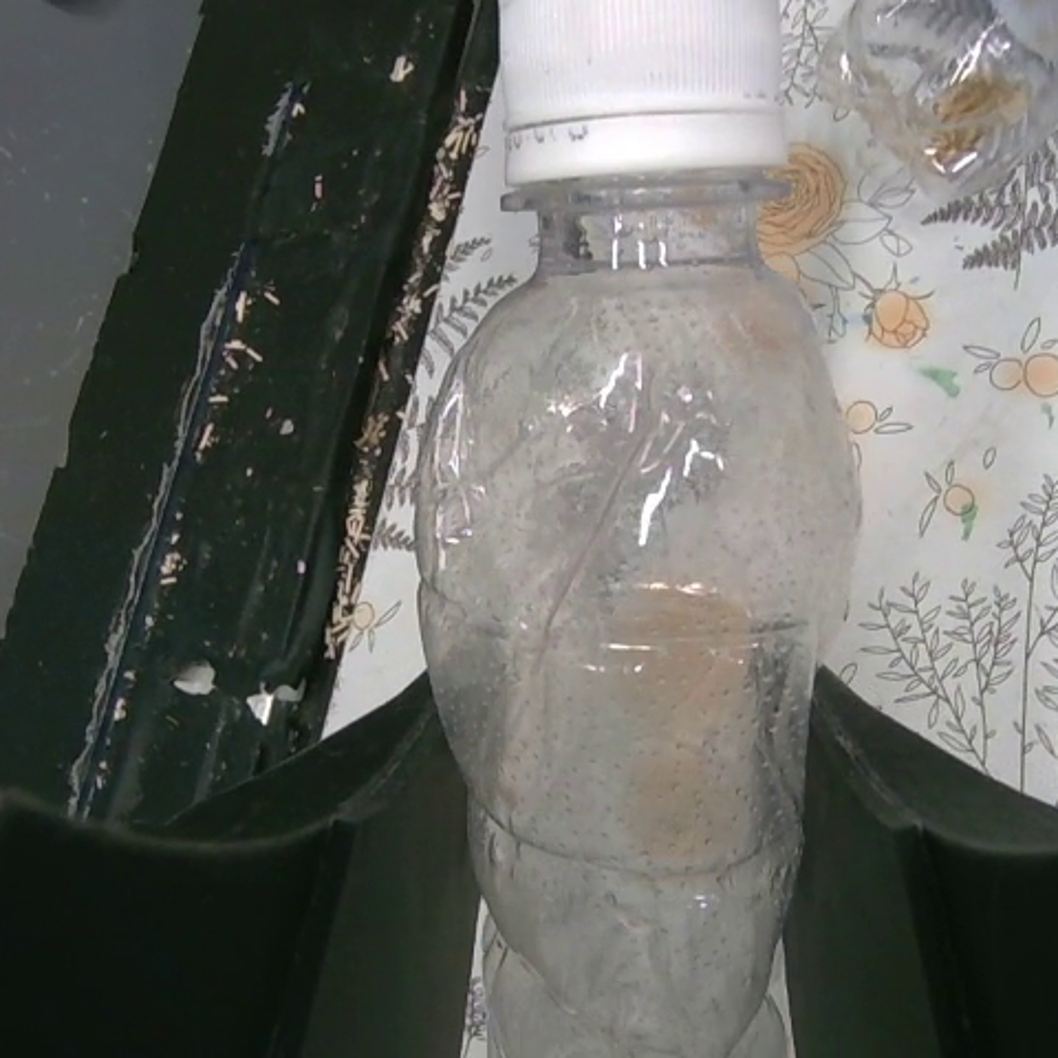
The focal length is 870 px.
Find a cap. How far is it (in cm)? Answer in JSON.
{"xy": [642, 89], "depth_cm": 8.1}
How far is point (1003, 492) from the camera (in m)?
0.236
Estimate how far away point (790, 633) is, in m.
0.091
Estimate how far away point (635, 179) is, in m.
0.084
